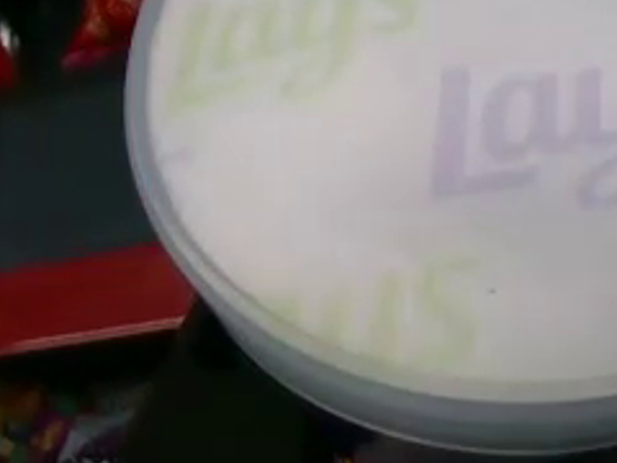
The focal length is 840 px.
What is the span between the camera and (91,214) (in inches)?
16.18

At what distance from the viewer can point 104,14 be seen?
1.656 feet

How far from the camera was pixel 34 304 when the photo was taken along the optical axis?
0.401 m

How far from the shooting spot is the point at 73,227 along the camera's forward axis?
40.8cm

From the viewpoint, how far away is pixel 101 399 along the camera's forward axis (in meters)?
0.860

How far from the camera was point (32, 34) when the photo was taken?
56.9 centimetres

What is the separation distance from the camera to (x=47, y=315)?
15.79 inches

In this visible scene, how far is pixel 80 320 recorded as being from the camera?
398mm
